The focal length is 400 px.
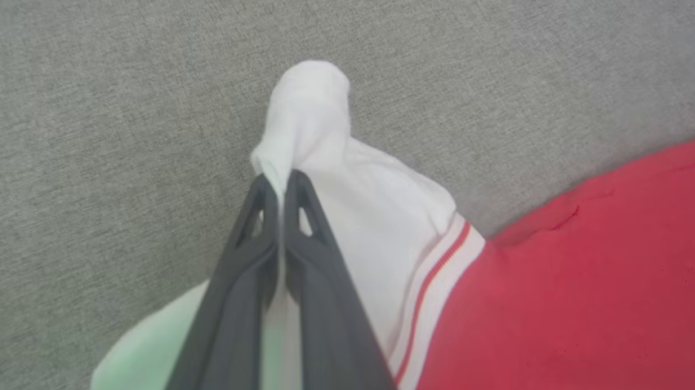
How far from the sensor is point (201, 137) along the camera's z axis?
0.566 feet

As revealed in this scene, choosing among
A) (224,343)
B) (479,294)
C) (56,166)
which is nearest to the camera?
(224,343)

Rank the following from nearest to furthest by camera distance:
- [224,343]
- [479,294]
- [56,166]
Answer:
[224,343]
[56,166]
[479,294]

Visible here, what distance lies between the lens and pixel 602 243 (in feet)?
0.70

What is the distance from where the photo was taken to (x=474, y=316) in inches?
7.28

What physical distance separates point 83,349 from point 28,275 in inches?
1.42

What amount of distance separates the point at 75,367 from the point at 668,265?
0.913 feet

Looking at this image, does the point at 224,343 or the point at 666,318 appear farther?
the point at 666,318

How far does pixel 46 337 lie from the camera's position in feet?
0.47

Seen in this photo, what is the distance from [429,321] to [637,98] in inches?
7.33

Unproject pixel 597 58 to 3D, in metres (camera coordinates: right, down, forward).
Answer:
(0.146, -0.081, 0.243)

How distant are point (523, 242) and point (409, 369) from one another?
80 mm

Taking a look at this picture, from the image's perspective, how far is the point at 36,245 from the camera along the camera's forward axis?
0.15m

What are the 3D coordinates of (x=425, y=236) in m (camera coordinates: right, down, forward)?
(0.030, 0.016, 0.164)

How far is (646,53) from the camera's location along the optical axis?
0.26 metres

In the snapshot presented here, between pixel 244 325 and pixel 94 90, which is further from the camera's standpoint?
pixel 94 90

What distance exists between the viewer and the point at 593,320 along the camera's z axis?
0.20 metres

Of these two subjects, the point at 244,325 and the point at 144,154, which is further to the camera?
the point at 144,154

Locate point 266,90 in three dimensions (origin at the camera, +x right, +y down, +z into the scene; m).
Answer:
(-0.039, -0.050, 0.185)

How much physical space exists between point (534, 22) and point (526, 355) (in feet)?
0.59

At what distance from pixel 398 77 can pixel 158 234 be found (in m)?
0.14

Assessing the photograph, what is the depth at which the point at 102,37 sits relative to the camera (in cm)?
17.2

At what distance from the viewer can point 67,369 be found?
143 millimetres
